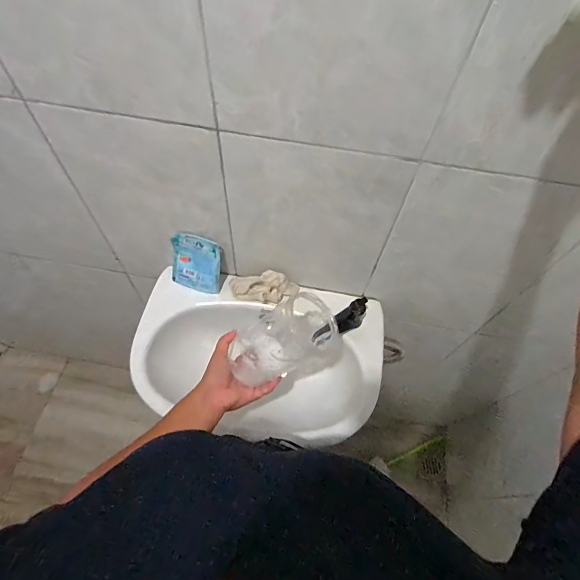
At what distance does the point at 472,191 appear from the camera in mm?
468

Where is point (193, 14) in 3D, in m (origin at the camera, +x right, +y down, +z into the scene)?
(-0.090, -0.258, 0.353)

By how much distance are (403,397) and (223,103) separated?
106.9cm

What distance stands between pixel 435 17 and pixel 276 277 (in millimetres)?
439

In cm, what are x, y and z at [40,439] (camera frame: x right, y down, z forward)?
(-92.3, 55.2, 139.2)

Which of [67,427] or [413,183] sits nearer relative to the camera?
[413,183]

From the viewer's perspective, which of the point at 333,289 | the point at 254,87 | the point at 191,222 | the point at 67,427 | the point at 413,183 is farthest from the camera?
the point at 67,427

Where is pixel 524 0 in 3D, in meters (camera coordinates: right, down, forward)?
(0.185, -0.229, 0.297)

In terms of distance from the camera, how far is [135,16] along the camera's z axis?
0.367 meters

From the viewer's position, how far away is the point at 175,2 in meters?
0.346

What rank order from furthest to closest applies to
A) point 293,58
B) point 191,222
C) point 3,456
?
point 3,456, point 191,222, point 293,58

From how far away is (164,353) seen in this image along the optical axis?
0.692m

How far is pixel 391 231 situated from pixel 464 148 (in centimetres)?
15.7

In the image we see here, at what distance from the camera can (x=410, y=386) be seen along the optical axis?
119.8cm

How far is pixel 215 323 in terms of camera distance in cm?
71.9

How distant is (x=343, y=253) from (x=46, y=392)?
4.352 ft

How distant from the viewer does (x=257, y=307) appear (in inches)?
27.58

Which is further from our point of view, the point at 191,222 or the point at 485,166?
the point at 191,222

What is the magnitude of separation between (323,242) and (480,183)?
238 millimetres

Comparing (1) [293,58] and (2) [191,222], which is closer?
(1) [293,58]

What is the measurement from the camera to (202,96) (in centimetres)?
41.9

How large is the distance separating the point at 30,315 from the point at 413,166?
4.546ft

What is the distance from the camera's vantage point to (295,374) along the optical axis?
77.3 cm
